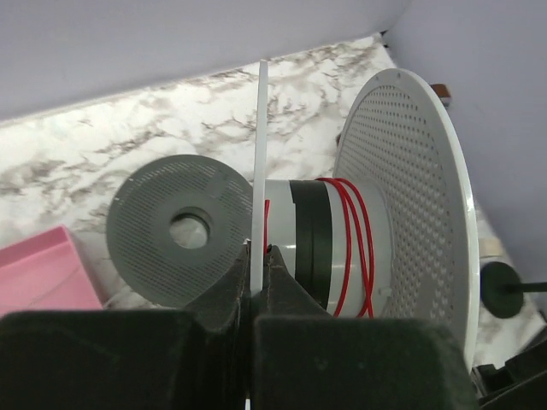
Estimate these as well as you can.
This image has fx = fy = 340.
**From where the camera stands, is the surface at (210, 246) or the surface at (482, 345) closer? Answer in a sentence.**
Comparing how far the surface at (210, 246) and the surface at (482, 345) are from the camera, the nearer is the surface at (210, 246).

**From where the camera stands, is the surface at (442, 154) or the grey perforated disc near (184, 231) closer? Answer in a sentence.**
Comparing how far the surface at (442, 154) and the grey perforated disc near (184, 231) are from the camera, the nearer is the surface at (442, 154).

**From where the camera stands, is the surface at (390, 45) or the surface at (499, 322) closer? Answer in a sentence.**
Comparing how far the surface at (390, 45) and the surface at (499, 322) are from the camera, the nearer is the surface at (499, 322).

**From where the camera stands, is the surface at (62, 170) or the surface at (293, 213) closer? Answer in a sentence.**
Comparing how far the surface at (62, 170) and the surface at (293, 213) are from the camera, the nearer is the surface at (293, 213).

**Between the surface at (390, 45) and the grey perforated disc near (184, 231), how far is it? Answer in a sentence.**
The distance separating the grey perforated disc near (184, 231) and the surface at (390, 45) is roughly 653 mm.

**how far away is the surface at (62, 170) from the surface at (482, 345)
Answer in a sentence.**
Going straight from the surface at (482, 345) to the surface at (62, 170) covers 757 mm.

**What is the true 3D distance from the surface at (442, 154) to the surface at (210, 246)? Answer in a sentence.**
In the real scene, the surface at (442, 154) and the surface at (210, 246) are separated by 348 mm, point to point.

